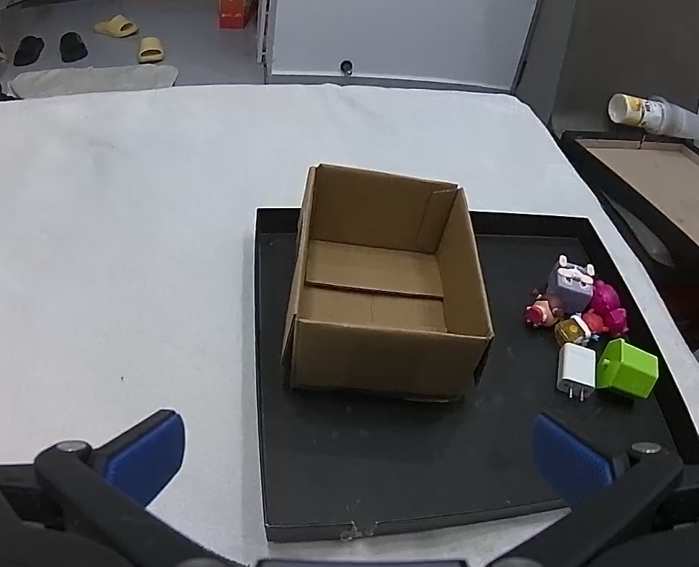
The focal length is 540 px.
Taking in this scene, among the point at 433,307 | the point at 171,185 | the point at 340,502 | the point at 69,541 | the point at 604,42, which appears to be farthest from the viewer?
the point at 604,42

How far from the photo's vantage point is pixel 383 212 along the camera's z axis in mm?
548

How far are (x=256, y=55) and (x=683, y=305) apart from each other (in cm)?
177.1

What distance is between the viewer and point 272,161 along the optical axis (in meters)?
0.706

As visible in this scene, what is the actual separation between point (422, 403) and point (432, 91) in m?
0.633

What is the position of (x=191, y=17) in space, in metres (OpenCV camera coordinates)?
(-0.749, -1.257, 2.265)

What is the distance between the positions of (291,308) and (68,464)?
322 millimetres

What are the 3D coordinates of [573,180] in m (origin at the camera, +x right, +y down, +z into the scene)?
(0.338, -0.156, 0.762)

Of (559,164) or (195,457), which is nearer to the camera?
(195,457)

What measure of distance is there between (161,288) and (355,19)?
146.6 centimetres

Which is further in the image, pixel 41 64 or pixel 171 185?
pixel 41 64

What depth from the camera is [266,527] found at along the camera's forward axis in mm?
351

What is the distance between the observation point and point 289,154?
0.722m

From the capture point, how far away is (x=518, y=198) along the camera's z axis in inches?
28.00

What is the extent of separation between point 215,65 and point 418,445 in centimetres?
185.1

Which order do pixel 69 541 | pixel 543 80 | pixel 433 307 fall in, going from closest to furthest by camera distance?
pixel 69 541 → pixel 433 307 → pixel 543 80

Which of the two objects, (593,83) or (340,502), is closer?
(340,502)

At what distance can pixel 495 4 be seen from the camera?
1671mm

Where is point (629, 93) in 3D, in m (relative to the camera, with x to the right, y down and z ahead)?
(0.586, -0.401, 0.981)

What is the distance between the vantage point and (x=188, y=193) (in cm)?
63.9

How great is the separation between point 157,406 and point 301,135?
1.541 feet

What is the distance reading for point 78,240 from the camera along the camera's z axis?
558 millimetres

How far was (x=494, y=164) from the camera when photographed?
765mm
